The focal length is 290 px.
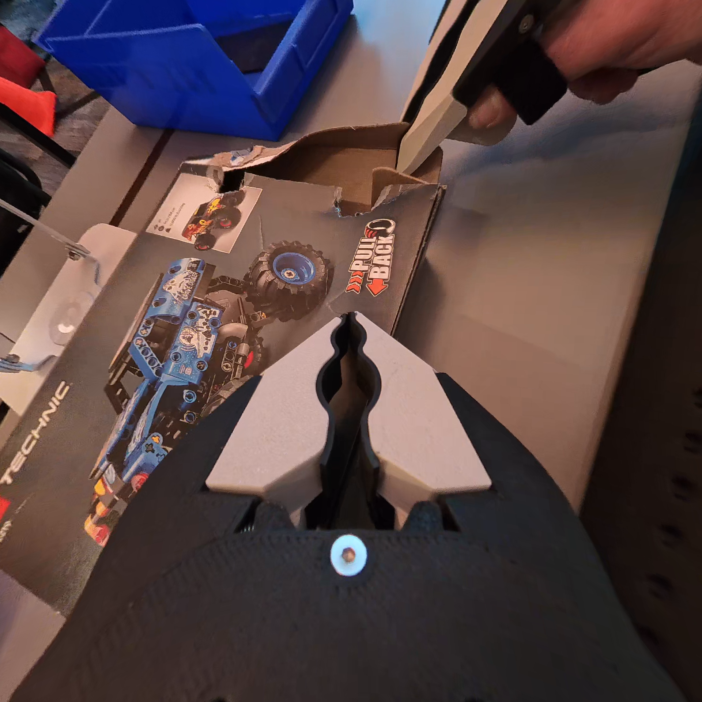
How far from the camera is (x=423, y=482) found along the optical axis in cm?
6.4

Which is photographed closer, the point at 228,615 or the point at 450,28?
the point at 228,615

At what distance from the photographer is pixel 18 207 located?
0.943m

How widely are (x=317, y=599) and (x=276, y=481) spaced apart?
25 mm

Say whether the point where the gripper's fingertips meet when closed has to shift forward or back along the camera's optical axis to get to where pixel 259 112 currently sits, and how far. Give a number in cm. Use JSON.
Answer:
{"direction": "forward", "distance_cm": 12.3}

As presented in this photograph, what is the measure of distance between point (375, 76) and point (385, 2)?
0.360 feet

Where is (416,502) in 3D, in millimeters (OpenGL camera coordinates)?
(14, -33, -65)

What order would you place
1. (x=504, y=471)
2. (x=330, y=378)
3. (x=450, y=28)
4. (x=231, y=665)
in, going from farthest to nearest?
(x=450, y=28)
(x=330, y=378)
(x=504, y=471)
(x=231, y=665)

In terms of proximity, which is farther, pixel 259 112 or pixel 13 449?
pixel 259 112

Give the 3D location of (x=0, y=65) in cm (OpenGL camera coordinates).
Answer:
(-279.6, 227.4, -234.9)

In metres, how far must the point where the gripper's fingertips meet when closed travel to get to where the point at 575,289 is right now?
0.147

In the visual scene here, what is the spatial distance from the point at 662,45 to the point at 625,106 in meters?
0.090

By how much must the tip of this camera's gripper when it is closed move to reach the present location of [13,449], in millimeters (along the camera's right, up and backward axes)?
(-195, -73, -19)

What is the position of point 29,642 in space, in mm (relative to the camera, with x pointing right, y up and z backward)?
(-257, -232, -235)

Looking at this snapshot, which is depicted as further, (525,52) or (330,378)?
(525,52)

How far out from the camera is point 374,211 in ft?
0.551

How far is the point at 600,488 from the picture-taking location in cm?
14.8

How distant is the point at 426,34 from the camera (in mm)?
288

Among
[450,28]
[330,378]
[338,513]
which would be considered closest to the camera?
[330,378]

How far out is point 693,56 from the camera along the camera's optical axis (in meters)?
0.145

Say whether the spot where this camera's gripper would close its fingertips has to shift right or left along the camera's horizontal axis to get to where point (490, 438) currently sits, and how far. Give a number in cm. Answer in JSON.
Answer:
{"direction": "right", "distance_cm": 3.5}

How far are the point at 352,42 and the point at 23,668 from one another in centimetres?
64.2

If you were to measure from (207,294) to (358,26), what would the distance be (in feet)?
1.200

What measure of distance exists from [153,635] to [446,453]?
0.060 metres

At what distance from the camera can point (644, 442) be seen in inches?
5.65

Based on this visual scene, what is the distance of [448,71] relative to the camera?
6.29 inches

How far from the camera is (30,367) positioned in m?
0.312
